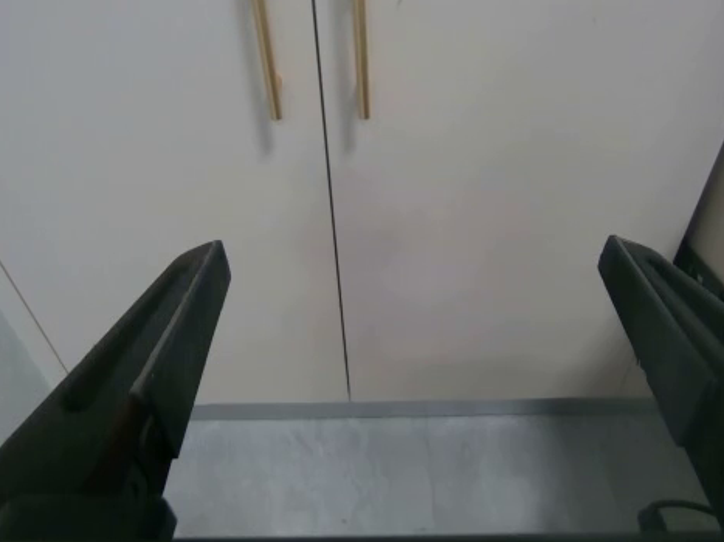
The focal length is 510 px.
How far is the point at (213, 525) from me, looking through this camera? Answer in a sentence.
Seen from the camera, the point at (213, 525) lies at a depth of 28.6 inches.
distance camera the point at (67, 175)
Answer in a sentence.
The camera is separated from the point at (67, 175) by 19.8 inches.
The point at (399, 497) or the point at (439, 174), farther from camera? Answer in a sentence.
Between the point at (439, 174) and the point at (399, 497), the one that lies farther from the camera is the point at (399, 497).
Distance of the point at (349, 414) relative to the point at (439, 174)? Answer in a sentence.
The distance separating the point at (439, 174) and the point at (349, 414) is roughly 19.1 inches.
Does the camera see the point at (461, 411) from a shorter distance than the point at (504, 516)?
No.
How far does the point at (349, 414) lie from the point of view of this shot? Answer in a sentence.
The camera sees the point at (349, 414) at a depth of 32.8 inches.
